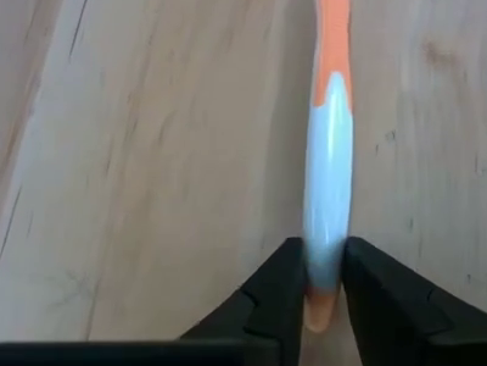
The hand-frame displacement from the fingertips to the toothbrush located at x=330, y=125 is 2 millimeters left, 38 millimeters up and 6 millimeters back.
